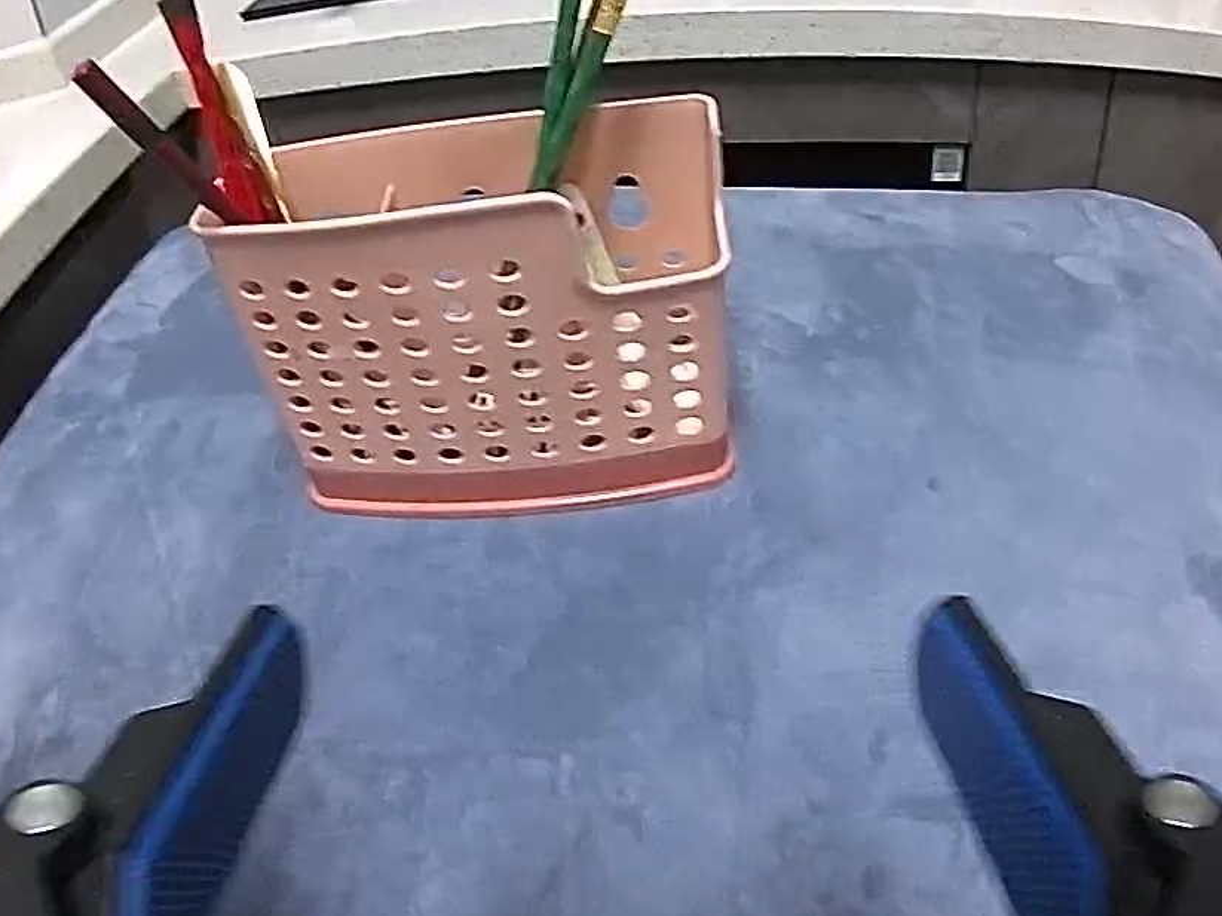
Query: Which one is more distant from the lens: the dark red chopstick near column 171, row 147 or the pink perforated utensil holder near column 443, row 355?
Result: The pink perforated utensil holder.
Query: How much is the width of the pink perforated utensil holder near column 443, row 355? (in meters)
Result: Approximately 0.177 m.
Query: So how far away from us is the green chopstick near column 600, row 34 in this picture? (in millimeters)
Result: Approximately 288 mm.
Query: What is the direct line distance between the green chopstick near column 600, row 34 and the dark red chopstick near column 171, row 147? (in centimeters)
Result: Approximately 14.9 cm.
